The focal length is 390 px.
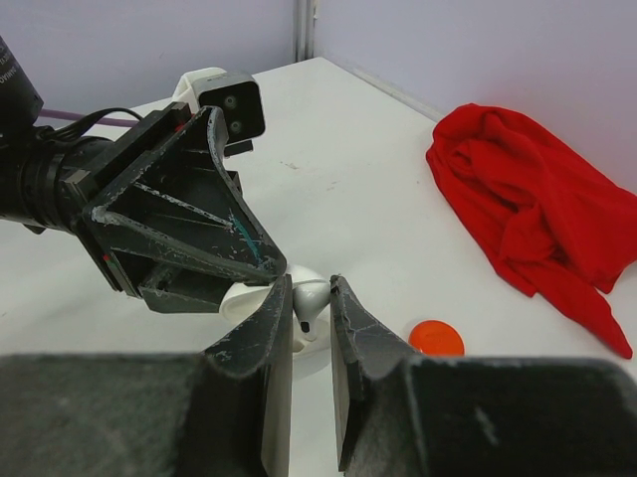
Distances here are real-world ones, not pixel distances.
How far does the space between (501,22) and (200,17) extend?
18.21 inches

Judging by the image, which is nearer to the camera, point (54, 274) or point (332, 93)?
point (54, 274)

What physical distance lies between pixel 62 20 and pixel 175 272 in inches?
21.40

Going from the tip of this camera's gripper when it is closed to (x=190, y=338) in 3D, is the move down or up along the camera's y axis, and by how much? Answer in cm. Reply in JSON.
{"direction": "down", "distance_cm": 7.2}

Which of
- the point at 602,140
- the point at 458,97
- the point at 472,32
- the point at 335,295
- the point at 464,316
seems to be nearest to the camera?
the point at 335,295

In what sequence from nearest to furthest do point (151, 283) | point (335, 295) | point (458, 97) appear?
point (335, 295) < point (151, 283) < point (458, 97)

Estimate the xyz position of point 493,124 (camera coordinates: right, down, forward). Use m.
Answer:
(0.219, -0.145, 0.484)

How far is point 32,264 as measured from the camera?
1.285 feet

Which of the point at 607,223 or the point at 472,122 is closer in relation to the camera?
the point at 607,223

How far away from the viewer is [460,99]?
0.585 meters

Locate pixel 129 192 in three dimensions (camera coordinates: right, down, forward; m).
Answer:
(-0.081, -0.020, 0.166)

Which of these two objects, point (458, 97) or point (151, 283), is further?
point (458, 97)

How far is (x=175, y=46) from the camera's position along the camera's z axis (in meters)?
0.641

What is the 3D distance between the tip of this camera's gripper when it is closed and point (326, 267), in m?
0.264

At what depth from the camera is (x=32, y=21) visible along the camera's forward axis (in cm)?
51.1

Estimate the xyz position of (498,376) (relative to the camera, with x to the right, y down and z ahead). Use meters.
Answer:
(0.015, 0.012, 0.033)

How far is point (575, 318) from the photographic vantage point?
38.2 cm

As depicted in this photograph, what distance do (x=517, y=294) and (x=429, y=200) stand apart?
158mm

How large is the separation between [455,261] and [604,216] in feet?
0.527

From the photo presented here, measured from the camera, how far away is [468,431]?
0.030 m

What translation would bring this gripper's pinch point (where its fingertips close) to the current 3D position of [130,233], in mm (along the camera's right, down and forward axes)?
(-75, -20, 8)

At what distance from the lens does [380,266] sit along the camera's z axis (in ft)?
1.375

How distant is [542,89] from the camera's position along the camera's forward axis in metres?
0.485

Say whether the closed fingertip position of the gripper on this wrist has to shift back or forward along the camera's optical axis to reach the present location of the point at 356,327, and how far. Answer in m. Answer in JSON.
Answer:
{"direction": "back", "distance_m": 0.056}

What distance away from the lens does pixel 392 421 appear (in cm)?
4.5

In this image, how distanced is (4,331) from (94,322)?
0.075m

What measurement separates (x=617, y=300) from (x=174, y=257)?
1.488 feet
